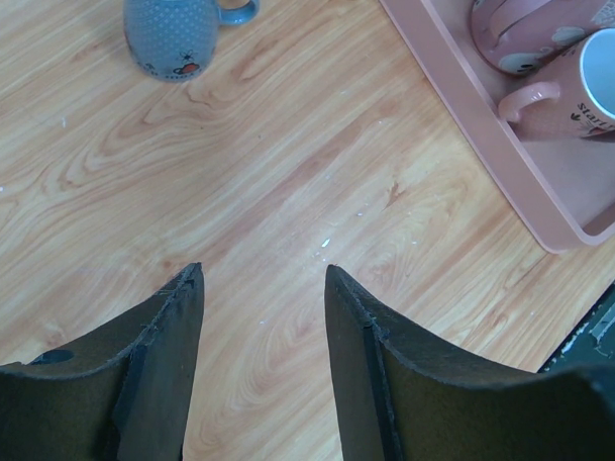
the pink patterned mug near (x=576, y=5) ahead of fingertips along the gripper's axis: 217 millimeters
the small pink mug near (x=606, y=64) left or right of hand: right
the pink patterned mug near (x=576, y=5) L-R distance from jaws: 209 millimeters right
